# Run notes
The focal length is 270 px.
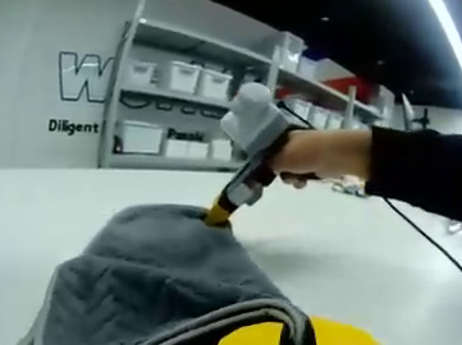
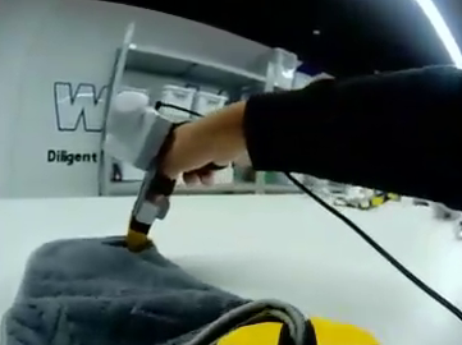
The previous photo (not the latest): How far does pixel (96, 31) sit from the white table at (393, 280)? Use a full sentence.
Taking depth into account, the white table at (393, 280) and pixel (96, 31) are 2.97 metres apart.

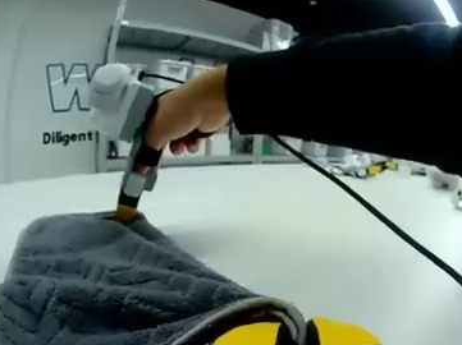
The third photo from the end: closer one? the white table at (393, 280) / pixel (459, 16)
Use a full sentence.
Measured from the camera, the closer of the white table at (393, 280) and pixel (459, 16) is the white table at (393, 280).

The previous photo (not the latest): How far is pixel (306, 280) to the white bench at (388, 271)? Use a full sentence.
The estimated distance from the white bench at (388, 271) to pixel (306, 280) is 0.13 metres.

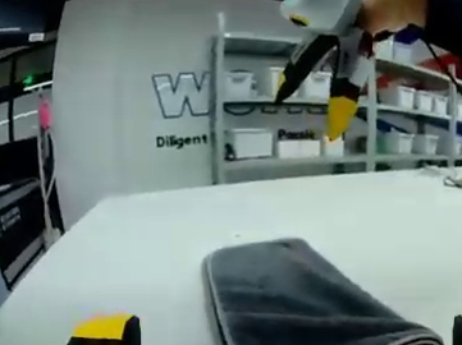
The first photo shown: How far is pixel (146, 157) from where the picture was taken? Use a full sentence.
The camera sees pixel (146, 157) at a depth of 2.36 metres.

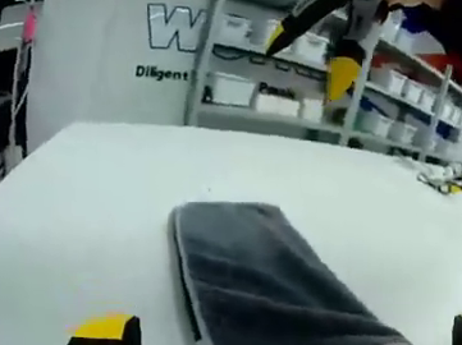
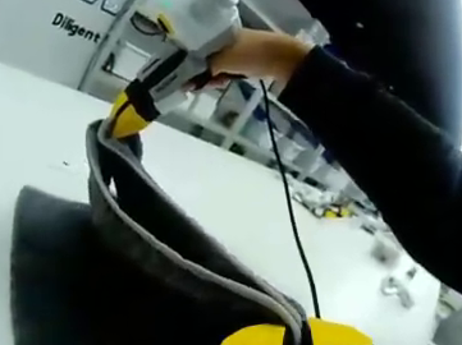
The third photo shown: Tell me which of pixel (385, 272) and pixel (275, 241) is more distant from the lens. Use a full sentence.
Of the two, pixel (385, 272) and pixel (275, 241), the farther is pixel (275, 241).

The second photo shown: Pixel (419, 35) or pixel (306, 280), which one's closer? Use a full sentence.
In the comparison between pixel (306, 280) and pixel (419, 35), the closer to the camera is pixel (306, 280).

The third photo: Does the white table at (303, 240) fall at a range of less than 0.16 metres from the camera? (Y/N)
N.

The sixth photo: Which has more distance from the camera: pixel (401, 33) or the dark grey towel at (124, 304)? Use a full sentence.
Depth comparison of the dark grey towel at (124, 304) and pixel (401, 33): the farther is pixel (401, 33).

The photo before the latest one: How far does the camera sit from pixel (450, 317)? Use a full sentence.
Judging by eye, pixel (450, 317) is 0.25 metres from the camera.

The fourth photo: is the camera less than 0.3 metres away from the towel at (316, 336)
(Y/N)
Y.

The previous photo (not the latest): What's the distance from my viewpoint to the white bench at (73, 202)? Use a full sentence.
The white bench at (73, 202) has a depth from the camera of 0.41 metres.

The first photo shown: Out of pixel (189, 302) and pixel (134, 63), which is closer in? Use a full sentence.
Looking at pixel (189, 302) and pixel (134, 63), what sits nearer the lens is pixel (189, 302).

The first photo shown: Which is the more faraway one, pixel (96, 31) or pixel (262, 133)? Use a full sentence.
Of pixel (96, 31) and pixel (262, 133), the one sitting further away is pixel (96, 31).

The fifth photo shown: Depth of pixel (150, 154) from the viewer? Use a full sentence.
In camera coordinates, pixel (150, 154) has a depth of 0.70 metres.

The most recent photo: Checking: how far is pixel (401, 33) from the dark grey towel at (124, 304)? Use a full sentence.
Measured in 3D, the distance from pixel (401, 33) to the dark grey towel at (124, 304) is 3.41 metres.

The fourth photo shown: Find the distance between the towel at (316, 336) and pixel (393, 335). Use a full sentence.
The straight-line distance between the towel at (316, 336) and pixel (393, 335) is 0.07 metres.

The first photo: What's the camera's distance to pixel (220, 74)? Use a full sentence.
Along the camera's viewing axis, pixel (220, 74) is 2.42 metres out.

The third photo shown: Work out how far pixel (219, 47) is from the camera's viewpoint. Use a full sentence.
Measured from the camera, pixel (219, 47) is 2.61 metres away.

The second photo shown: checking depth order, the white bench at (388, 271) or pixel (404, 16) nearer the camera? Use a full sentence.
When the white bench at (388, 271) and pixel (404, 16) are compared by distance to the camera, the closer is the white bench at (388, 271).

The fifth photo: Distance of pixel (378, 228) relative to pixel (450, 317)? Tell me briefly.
Straight-line distance, pixel (450, 317) to pixel (378, 228): 0.26 metres.

